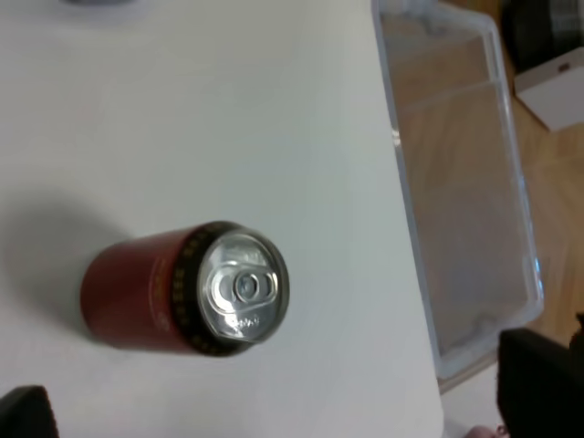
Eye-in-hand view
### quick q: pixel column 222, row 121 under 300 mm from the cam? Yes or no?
no

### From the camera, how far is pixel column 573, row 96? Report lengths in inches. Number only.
95.7

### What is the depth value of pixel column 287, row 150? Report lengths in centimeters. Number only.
41.7

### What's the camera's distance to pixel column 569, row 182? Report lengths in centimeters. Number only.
278.9

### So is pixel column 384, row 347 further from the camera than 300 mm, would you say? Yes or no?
yes

